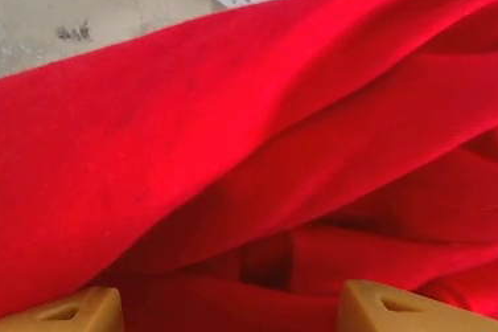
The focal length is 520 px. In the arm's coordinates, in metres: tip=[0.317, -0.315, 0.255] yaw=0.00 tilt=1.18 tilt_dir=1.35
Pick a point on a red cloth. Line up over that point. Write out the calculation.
Red cloth: pixel (422, 126)
Where the gripper would land: (197, 322)
Offset right in the image ≈ 0.016 m
Offset up in the image ≈ 0.021 m
Image right, in the arm's axes = (cos(yaw), sin(yaw)) = (cos(0.00), sin(0.00)) = (1.000, 0.000)
Image up, in the arm's axes = (-sin(yaw), cos(yaw)) = (0.000, 1.000)
Move = offset right × image right + offset up × image up = 0.016 × (1.000, 0.000) + 0.021 × (0.000, 1.000) = (0.016, 0.021) m
Target = tip + move = (0.317, -0.315) + (0.016, 0.021) = (0.333, -0.294) m
Distance to move = √(0.016² + 0.021²) = 0.026 m
Lined up already (within 0.02 m)? 0.026 ≥ 0.02, so no
